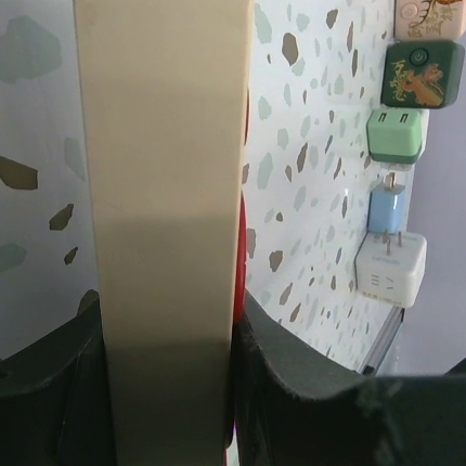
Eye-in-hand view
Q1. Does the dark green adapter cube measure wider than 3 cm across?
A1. yes

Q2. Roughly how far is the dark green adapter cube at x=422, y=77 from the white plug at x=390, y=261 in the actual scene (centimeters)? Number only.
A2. 17.2

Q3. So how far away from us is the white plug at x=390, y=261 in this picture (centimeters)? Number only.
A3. 41.1

